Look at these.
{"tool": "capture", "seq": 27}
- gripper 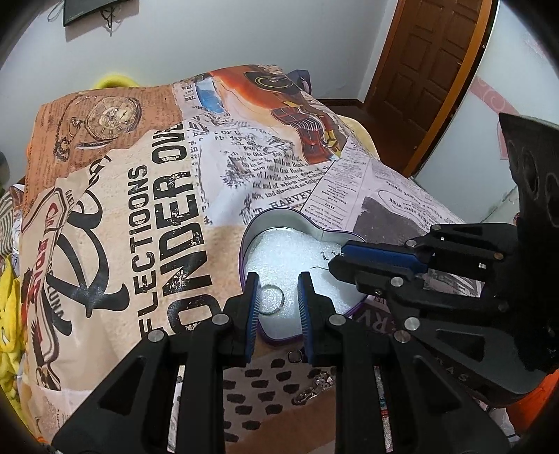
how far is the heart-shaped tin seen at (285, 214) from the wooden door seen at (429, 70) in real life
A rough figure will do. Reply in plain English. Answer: Somewhere around 1.87 m.
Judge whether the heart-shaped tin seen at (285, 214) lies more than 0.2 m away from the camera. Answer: No
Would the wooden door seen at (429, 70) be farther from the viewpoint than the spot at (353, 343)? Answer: Yes
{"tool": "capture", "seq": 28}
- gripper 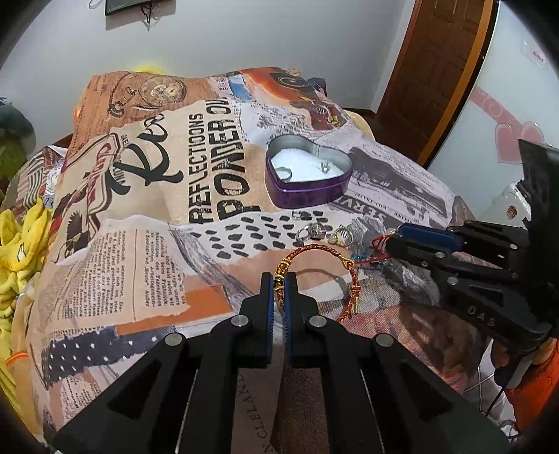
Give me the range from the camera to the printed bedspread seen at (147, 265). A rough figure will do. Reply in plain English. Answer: 0.13 m or so.
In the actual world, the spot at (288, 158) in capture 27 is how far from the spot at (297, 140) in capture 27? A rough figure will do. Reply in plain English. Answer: 0.05 m or so.
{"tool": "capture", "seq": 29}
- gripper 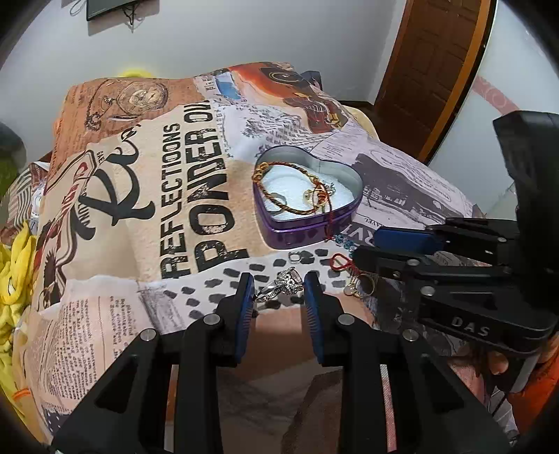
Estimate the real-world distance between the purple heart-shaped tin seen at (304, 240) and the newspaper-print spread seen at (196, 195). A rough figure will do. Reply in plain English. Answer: approx 0.10 m
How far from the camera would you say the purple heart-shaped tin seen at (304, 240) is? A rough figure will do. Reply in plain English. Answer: About 0.17 m from the camera.
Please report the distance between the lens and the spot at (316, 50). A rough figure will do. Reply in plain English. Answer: Somewhere near 1.18 m.
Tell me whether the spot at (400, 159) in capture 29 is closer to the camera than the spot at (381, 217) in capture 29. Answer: No
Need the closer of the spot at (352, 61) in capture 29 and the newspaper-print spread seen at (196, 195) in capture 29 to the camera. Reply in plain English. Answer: The newspaper-print spread seen at (196, 195) in capture 29 is nearer.
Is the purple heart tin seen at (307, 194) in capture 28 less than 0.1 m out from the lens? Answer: No
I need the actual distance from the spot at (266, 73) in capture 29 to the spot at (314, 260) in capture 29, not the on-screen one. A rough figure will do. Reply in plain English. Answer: Somewhere around 0.62 m.
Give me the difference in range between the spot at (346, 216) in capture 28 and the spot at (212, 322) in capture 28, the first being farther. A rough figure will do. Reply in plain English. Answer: The gap is 0.10 m.
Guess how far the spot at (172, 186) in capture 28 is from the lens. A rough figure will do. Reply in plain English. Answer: The camera is 0.21 m from the spot at (172, 186) in capture 28.
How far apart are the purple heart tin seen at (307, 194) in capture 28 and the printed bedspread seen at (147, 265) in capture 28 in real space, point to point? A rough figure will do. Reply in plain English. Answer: Looks like 0.16 m.
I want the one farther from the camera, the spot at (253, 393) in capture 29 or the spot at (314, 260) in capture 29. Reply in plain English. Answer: It's the spot at (314, 260) in capture 29.
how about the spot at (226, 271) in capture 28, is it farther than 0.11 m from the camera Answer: Yes
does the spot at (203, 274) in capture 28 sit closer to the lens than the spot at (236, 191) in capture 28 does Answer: Yes
